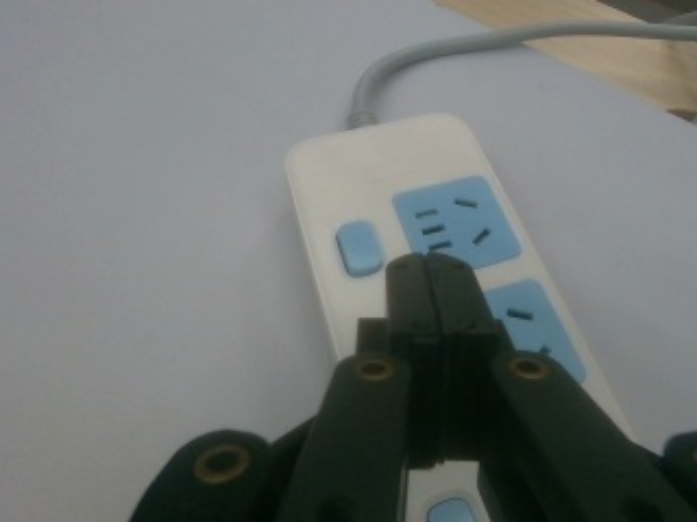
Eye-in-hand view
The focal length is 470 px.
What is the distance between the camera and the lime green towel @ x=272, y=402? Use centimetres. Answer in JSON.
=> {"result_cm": null}
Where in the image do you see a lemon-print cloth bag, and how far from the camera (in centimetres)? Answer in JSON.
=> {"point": null, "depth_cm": null}
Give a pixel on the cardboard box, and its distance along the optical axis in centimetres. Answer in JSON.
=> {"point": null, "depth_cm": null}
I'd like to know which is nearer the camera: the point at x=7, y=185 or the white power strip @ x=401, y=196. Answer in JSON.
=> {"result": "white power strip @ x=401, y=196"}
Let me know the depth of the point at x=118, y=98. Use centimetres. Answer in JSON.
=> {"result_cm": 22}
